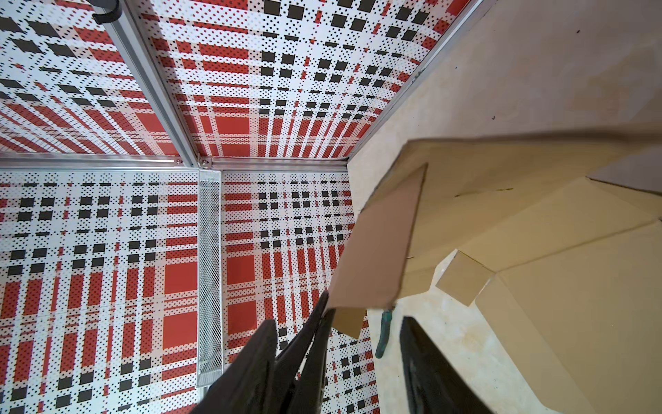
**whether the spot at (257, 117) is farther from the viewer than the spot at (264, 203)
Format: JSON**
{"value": false}

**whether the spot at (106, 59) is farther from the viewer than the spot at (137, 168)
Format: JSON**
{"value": false}

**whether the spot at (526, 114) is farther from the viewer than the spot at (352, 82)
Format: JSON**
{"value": false}

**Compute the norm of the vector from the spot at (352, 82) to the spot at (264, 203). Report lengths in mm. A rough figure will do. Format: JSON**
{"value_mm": 411}

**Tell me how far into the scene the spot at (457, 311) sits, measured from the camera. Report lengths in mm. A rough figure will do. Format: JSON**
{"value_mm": 371}

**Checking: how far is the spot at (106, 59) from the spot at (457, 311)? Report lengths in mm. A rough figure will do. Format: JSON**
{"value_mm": 648}

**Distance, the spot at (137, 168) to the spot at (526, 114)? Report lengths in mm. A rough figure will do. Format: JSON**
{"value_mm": 817}

